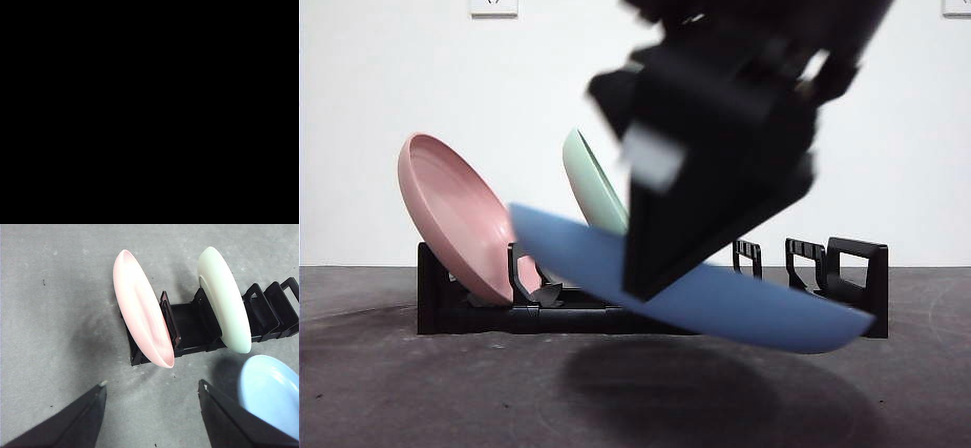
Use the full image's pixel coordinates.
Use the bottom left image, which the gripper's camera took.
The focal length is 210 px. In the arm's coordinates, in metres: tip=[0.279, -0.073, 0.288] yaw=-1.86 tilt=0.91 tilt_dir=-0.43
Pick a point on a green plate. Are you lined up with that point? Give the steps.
Green plate: pixel (224, 299)
Where the gripper would land, going straight down: (125, 437)
Offset right in the image ≈ 0.122 m
Offset up in the image ≈ 0.165 m
Image right, in the arm's axes = (cos(yaw), sin(yaw)) = (cos(-1.86), sin(-1.86)) = (-0.285, -0.958)
Image up, in the arm's axes = (-sin(yaw), cos(yaw)) = (0.958, -0.285)
Move = offset right × image right + offset up × image up = 0.122 × (-0.285, -0.958) + 0.165 × (0.958, -0.285) = (0.123, -0.164) m
Goal = tip + move = (0.279, -0.073) + (0.123, -0.164) = (0.402, -0.237) m
Length of the move = √(0.123² + (-0.164)²) = 0.205 m
Lined up (within 0.02 m)? 0.205 ≥ 0.02, so no
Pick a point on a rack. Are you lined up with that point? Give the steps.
Rack: pixel (186, 323)
Where the gripper would land, going straight down: (125, 437)
Offset right in the image ≈ 0.119 m
Offset up in the image ≈ 0.221 m
Image right, in the arm's axes = (cos(yaw), sin(yaw)) = (cos(-1.86), sin(-1.86)) = (-0.285, -0.958)
Image up, in the arm's axes = (-sin(yaw), cos(yaw)) = (0.958, -0.285)
Move = offset right × image right + offset up × image up = 0.119 × (-0.285, -0.958) + 0.221 × (0.958, -0.285) = (0.178, -0.177) m
Goal = tip + move = (0.279, -0.073) + (0.178, -0.177) = (0.457, -0.250) m
Length of the move = √(0.178² + (-0.177)²) = 0.251 m
Lined up (within 0.02 m)? 0.251 ≥ 0.02, so no
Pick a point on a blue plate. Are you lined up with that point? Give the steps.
Blue plate: pixel (273, 392)
Where the gripper would land, going straight down: (125, 437)
Offset right in the image ≈ 0.282 m
Offset up in the image ≈ 0.081 m
Image right, in the arm's axes = (cos(yaw), sin(yaw)) = (cos(-1.86), sin(-1.86)) = (-0.285, -0.958)
Image up, in the arm's axes = (-sin(yaw), cos(yaw)) = (0.958, -0.285)
Move = offset right × image right + offset up × image up = 0.282 × (-0.285, -0.958) + 0.081 × (0.958, -0.285) = (-0.003, -0.293) m
Goal = tip + move = (0.279, -0.073) + (-0.003, -0.293) = (0.276, -0.366) m
Length of the move = √((-0.003)² + (-0.293)²) = 0.293 m
Lined up (within 0.02 m)? 0.293 ≥ 0.02, so no
